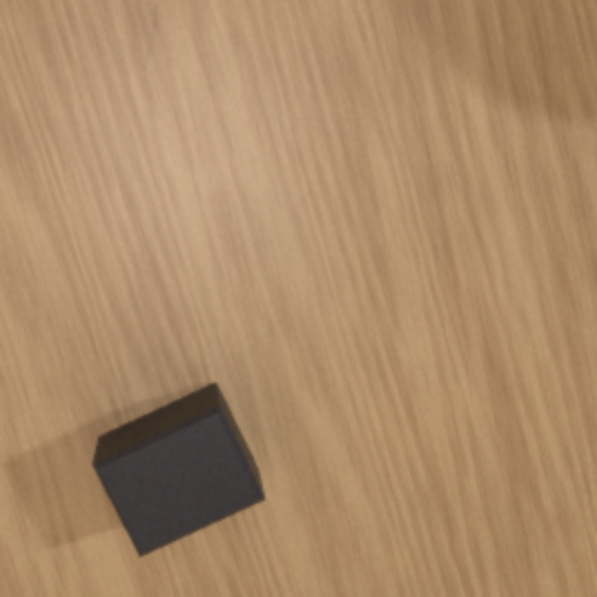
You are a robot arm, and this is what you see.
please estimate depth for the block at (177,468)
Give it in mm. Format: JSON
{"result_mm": 175}
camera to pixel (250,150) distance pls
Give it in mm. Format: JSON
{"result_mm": 183}
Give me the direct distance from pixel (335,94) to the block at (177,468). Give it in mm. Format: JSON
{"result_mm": 73}
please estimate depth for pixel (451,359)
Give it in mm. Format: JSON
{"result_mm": 195}
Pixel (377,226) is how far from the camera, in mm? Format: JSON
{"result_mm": 188}
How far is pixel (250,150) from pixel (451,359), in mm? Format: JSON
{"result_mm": 55}
